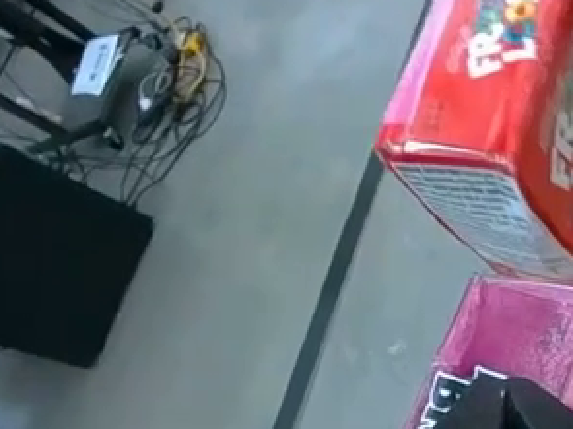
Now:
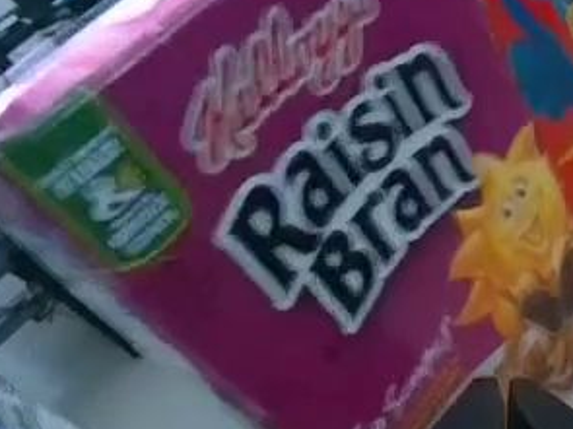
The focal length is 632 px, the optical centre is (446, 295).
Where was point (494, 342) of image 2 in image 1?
out of view
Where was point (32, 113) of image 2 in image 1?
out of view
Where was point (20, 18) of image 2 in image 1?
out of view
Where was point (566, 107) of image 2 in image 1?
out of view
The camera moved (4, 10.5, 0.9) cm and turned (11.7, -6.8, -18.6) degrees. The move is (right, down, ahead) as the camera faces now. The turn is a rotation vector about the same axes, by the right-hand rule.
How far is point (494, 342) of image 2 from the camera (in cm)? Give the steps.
Match in image 1: out of view, so can't triangulate
Depth by eye ≈ 12.2 cm
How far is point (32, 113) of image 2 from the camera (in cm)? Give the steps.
Match in image 1: out of view, so can't triangulate
Depth by eye ≈ 7.0 cm
